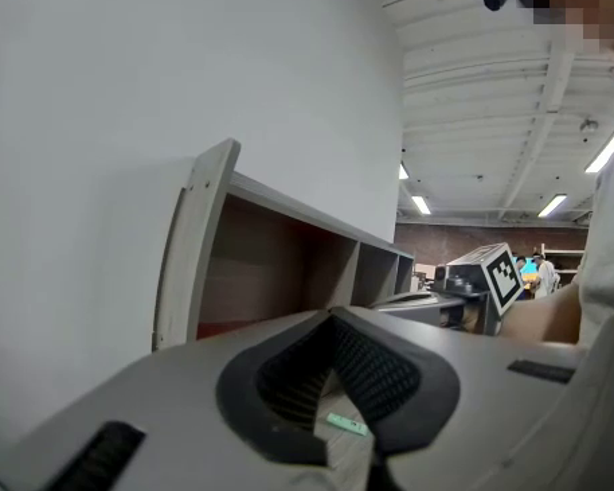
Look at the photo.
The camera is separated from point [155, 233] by 10.5 inches.
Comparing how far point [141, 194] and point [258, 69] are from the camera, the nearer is point [141, 194].
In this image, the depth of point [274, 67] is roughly 13.7 inches.
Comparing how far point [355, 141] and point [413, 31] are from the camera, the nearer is point [355, 141].
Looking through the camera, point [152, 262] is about 10.6 inches away.
